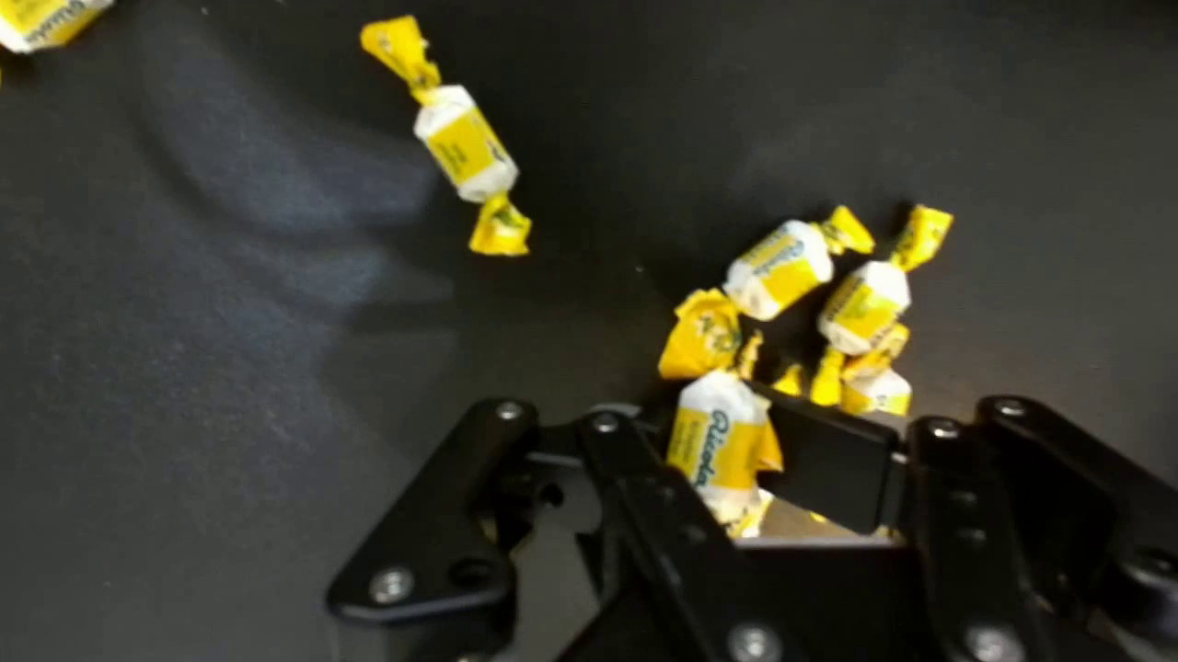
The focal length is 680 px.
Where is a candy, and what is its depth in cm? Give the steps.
Position in the image: (783, 268)
Opposite edges: (734, 303), (854, 217)
Apparent size = √((854 - 734)² + (303 - 217)²) = 148 px
True size ≈ 3.7 cm
Depth = focal length · true size / apparent size = 680 · 3.7 / 148 = 17.0 cm
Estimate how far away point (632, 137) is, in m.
0.168
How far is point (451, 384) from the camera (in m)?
0.188
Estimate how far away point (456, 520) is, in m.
0.097
